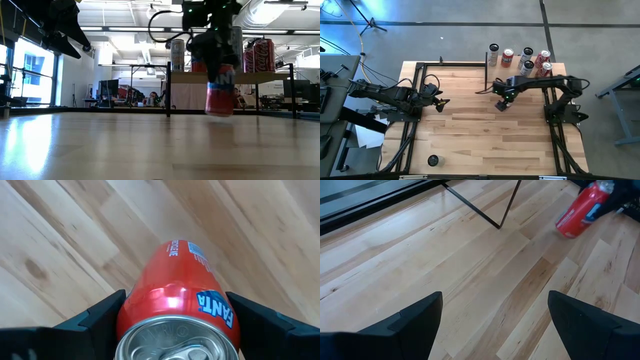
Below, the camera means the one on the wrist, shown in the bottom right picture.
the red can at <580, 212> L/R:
right
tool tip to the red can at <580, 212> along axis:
26.1 cm
